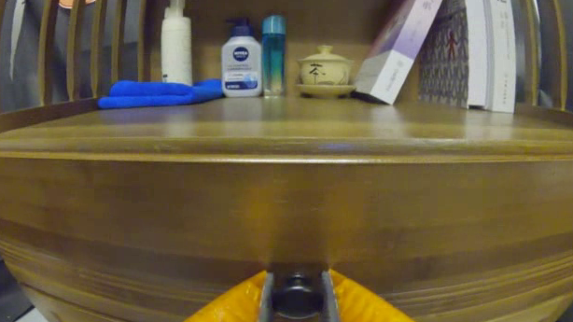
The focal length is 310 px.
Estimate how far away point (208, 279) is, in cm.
15.2
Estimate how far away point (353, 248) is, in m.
0.146
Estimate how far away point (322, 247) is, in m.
0.146
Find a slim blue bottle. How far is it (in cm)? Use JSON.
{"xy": [273, 23], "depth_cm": 39.7}
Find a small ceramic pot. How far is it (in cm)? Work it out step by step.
Position in the image: (323, 68)
Opposite edges: (299, 64), (350, 66)
Span in the image = sqrt((350 - 299)^2 + (66 - 64)^2) = 51 px
True span ≈ 6.8 cm
Depth = focal length * true span / span in the image = 310 * 6.8 / 51 = 41.3 cm
